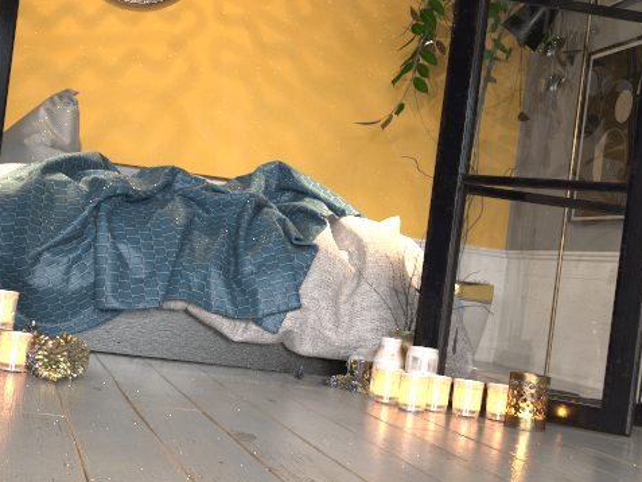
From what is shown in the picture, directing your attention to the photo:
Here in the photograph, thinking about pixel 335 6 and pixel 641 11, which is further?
pixel 335 6

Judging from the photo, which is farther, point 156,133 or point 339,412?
point 156,133

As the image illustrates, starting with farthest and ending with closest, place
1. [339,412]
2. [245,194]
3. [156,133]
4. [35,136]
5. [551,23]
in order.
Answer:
[156,133], [35,136], [245,194], [551,23], [339,412]

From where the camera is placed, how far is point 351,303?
152 inches

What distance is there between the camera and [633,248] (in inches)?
127

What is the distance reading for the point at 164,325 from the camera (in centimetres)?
382

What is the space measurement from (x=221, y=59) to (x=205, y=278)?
2552 mm

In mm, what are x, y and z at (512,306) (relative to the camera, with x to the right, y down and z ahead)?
(529, 183, 3395)

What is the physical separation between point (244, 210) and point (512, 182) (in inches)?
36.5

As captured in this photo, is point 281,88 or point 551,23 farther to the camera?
point 281,88

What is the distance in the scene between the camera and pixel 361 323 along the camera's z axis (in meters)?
3.81

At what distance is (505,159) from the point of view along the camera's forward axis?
3.45 m

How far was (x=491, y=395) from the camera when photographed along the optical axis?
3.24 meters

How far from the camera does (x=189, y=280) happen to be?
146 inches

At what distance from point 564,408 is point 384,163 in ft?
10.3

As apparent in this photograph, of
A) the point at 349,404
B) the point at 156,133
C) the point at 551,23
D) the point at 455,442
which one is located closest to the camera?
the point at 455,442

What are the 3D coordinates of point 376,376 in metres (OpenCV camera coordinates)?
(0.15, 0.38, 3.33)

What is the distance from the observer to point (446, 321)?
3.49m

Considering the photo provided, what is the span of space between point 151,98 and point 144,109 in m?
0.06

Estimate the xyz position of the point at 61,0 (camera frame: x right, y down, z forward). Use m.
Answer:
(-1.29, -1.20, 5.85)

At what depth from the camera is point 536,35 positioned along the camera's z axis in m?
3.43

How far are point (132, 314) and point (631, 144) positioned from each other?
160 centimetres

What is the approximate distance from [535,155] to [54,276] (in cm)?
147
